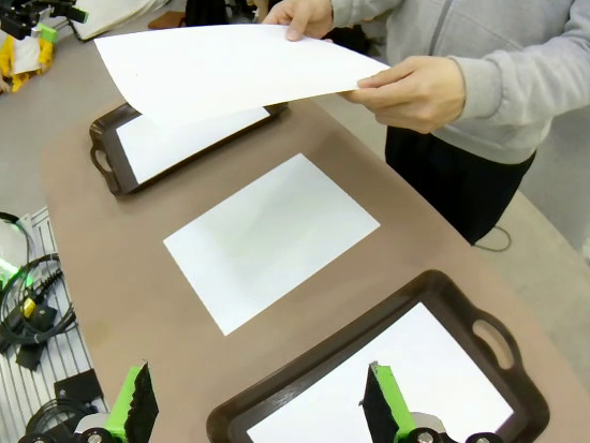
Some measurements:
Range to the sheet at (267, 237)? 61.9 centimetres
